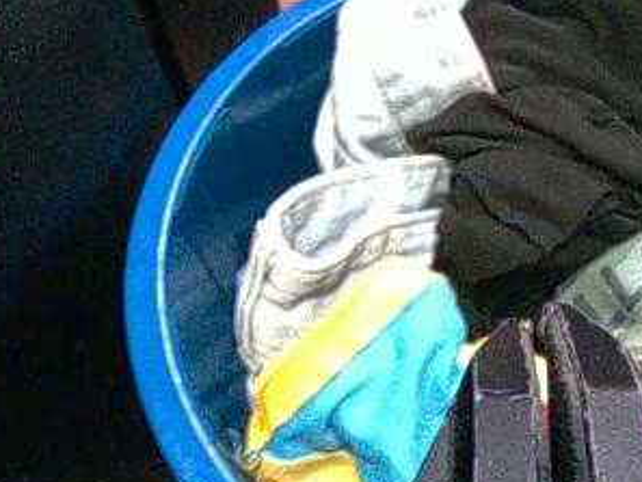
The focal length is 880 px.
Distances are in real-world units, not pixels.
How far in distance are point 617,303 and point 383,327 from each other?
0.100 meters

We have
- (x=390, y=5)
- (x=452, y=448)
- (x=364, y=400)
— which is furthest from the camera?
(x=390, y=5)

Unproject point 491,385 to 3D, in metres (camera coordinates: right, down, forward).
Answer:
(0.017, 0.015, 0.087)

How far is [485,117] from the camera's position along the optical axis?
1.065 feet

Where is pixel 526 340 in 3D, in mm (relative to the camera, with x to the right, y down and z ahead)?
(23, 11, 97)

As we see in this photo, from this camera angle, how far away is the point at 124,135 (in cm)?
34.4

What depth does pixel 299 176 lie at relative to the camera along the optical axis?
1.283 feet

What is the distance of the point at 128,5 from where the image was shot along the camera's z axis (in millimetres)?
326

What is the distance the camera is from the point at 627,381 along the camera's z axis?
0.086m

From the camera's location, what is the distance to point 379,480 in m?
0.282

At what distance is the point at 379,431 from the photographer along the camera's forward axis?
0.277m

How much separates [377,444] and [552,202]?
0.342ft

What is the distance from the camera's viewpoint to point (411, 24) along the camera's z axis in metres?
0.325

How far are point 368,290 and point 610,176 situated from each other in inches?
4.25

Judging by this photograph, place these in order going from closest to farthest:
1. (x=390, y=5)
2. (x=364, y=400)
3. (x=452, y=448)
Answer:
(x=452, y=448)
(x=364, y=400)
(x=390, y=5)

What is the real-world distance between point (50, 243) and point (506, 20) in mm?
194

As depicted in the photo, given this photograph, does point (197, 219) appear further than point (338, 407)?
Yes

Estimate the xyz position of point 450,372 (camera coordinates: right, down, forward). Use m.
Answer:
(0.042, 0.043, 0.281)

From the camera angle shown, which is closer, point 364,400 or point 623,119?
point 364,400

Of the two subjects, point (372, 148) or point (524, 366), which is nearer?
point (524, 366)

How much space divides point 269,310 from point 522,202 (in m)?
0.096

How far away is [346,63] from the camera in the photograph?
0.328 m

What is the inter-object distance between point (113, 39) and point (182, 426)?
14.3 cm
